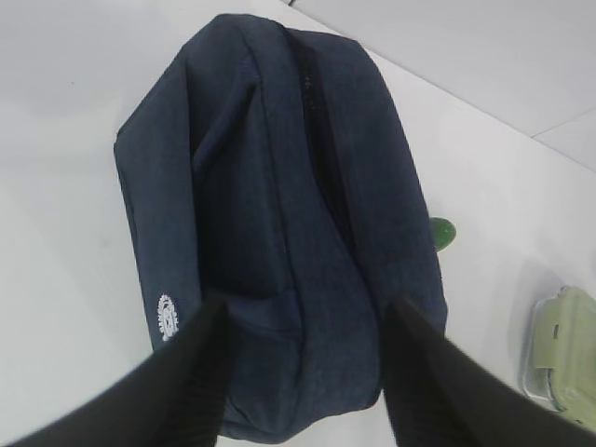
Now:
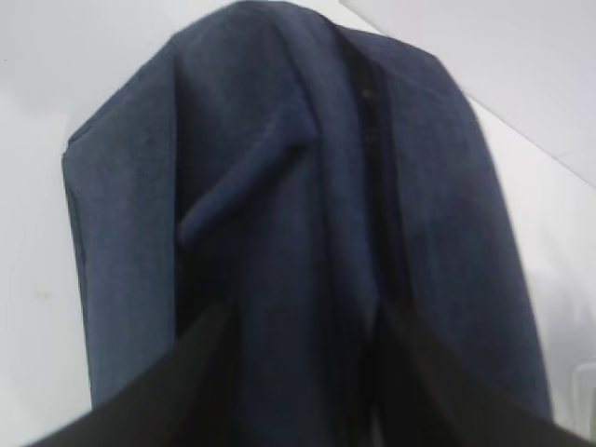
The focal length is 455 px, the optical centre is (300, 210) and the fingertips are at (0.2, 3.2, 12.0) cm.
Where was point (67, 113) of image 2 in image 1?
[113, 116]
